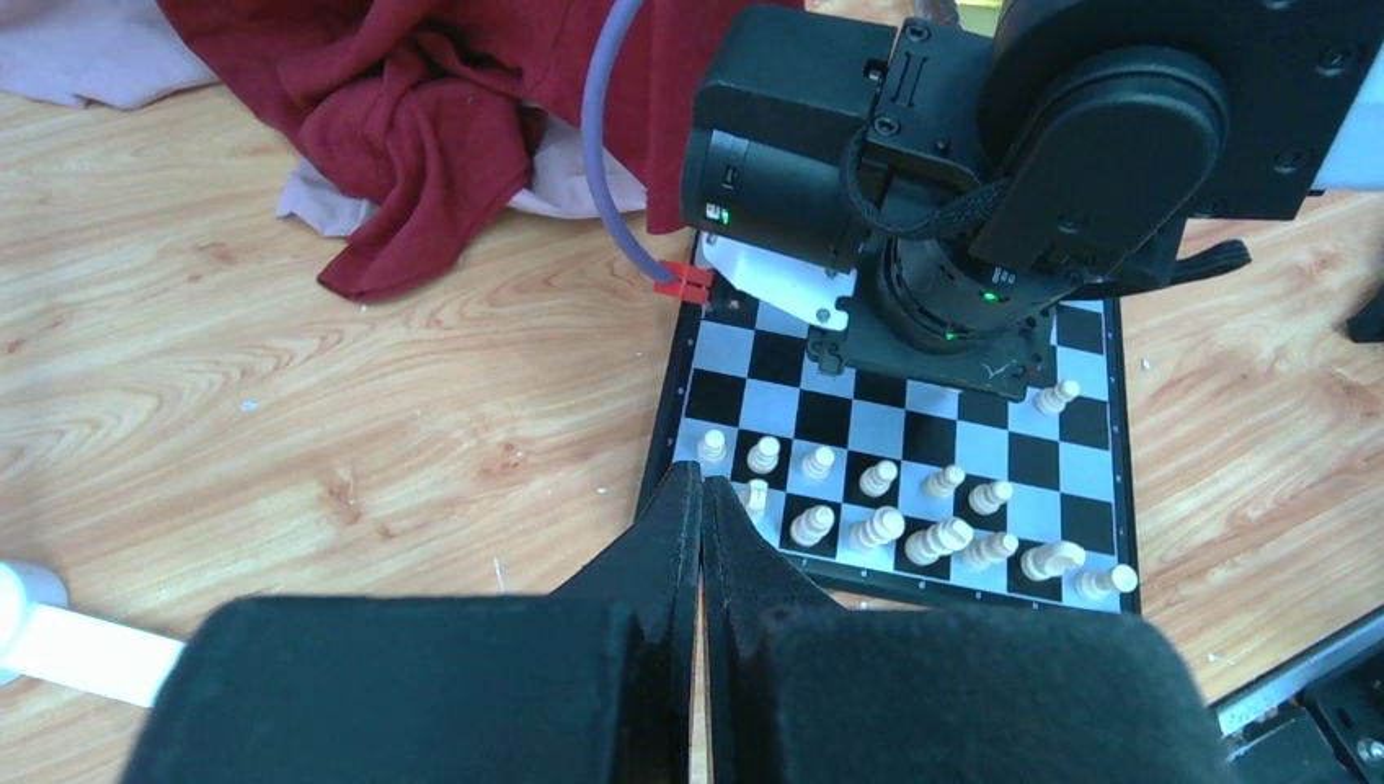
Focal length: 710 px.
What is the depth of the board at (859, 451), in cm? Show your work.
Real size ≈ 28.3 cm
Opposite edges: (650, 448), (1129, 457)
Size in pixels = √((1129 − 650)² + (457 − 448)²) = 479 px
Depth = focal length × real size / size in pixels = 710 × 28.3 / 479 = 41.9 cm
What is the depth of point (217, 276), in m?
0.418
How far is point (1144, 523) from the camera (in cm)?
41.8
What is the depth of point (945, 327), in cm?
24.7
